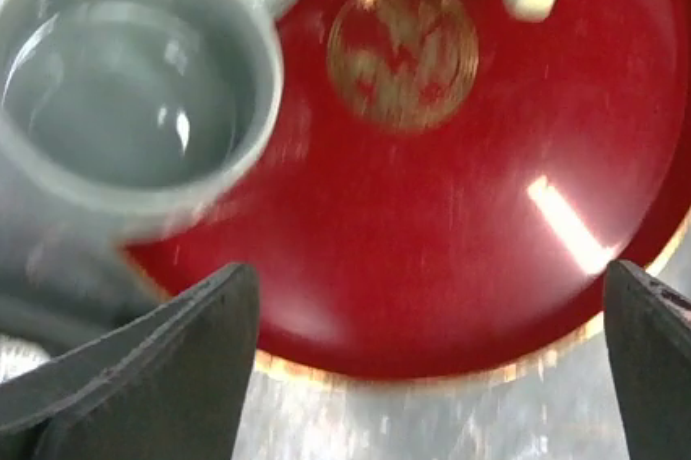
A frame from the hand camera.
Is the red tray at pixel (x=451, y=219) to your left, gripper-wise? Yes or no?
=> No.
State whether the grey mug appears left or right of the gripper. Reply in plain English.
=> For the grey mug, it's left.
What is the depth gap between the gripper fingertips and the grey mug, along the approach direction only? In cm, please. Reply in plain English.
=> Estimated 13.2cm.
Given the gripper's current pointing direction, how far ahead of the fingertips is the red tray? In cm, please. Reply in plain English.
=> Something like 11.9cm.
